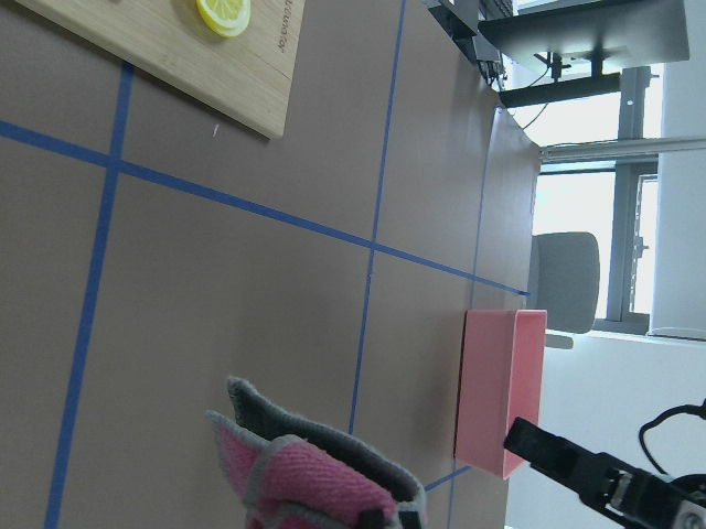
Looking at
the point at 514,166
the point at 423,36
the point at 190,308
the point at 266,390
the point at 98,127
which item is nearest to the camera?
the point at 98,127

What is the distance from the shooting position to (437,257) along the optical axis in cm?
90.5

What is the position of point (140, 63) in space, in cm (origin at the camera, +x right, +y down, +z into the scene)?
(-16.8, -16.2, 40.5)

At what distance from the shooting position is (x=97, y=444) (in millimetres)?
402

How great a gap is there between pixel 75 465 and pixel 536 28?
0.947m

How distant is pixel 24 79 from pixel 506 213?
3.429 ft

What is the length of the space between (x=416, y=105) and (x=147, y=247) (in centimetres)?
52.5

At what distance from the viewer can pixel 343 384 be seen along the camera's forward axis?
2.242 feet

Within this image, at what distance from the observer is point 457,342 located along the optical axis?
39.23 inches

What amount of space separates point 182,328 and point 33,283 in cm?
13.4

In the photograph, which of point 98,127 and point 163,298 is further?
point 163,298

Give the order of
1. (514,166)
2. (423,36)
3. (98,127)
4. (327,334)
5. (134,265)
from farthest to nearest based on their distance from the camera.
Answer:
1. (514,166)
2. (423,36)
3. (327,334)
4. (134,265)
5. (98,127)

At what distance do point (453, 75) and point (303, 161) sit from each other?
46.5cm

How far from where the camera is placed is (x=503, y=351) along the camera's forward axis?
97.1cm

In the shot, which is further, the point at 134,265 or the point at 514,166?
the point at 514,166

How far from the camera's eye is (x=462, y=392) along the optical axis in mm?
1010

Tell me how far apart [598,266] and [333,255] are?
1.794m

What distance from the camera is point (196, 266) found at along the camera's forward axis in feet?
1.555

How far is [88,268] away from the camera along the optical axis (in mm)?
390

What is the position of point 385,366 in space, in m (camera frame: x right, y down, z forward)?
(0.048, 0.149, 0.773)

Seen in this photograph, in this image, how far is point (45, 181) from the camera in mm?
361

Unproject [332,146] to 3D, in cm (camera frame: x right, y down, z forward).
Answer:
(-2.6, -15.1, 63.6)

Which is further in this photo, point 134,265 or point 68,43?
point 134,265
